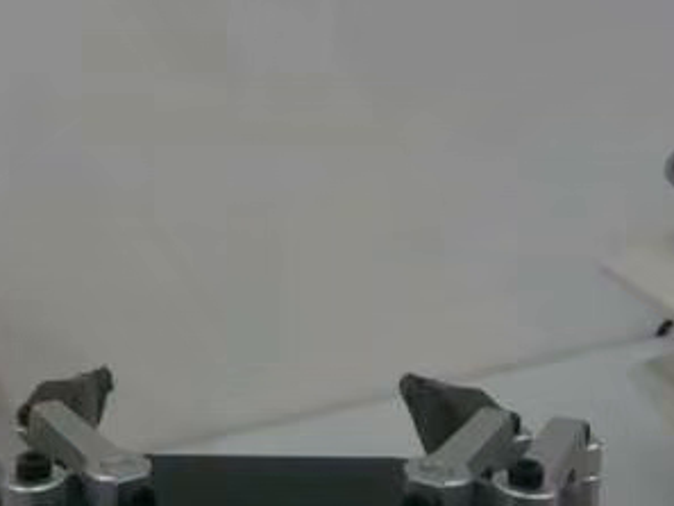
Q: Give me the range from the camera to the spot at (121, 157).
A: 626 mm
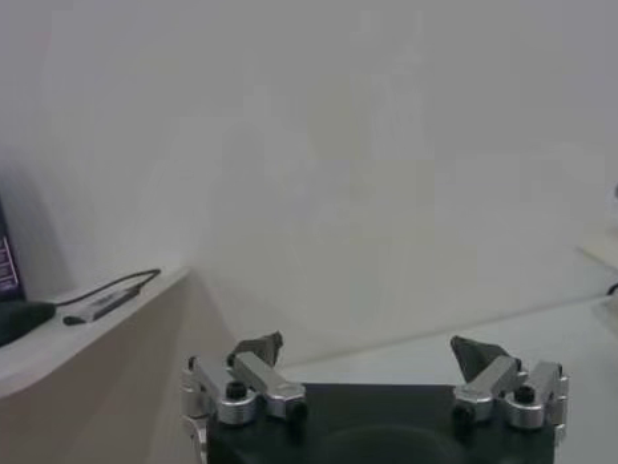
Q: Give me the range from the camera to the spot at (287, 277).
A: 687 mm
